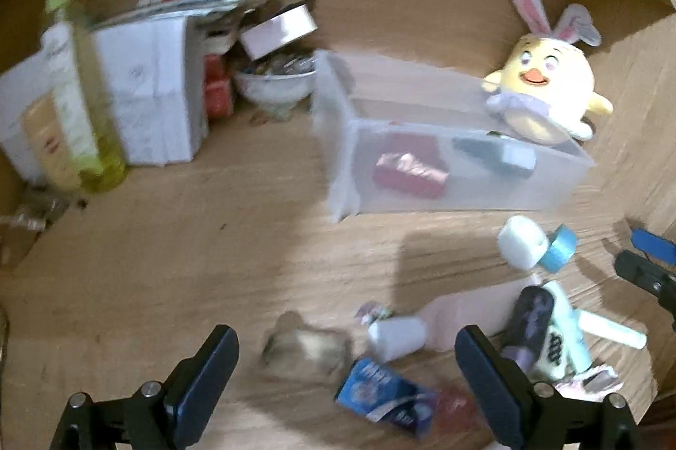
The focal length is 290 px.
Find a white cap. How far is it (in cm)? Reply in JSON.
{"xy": [395, 337], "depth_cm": 13.4}
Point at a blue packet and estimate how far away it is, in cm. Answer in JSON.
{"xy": [374, 391], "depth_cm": 12.8}
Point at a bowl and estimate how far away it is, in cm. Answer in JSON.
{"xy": [276, 93], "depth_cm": 26.3}
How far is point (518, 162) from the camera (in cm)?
19.1
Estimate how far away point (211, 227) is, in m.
0.187
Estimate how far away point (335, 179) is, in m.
0.190
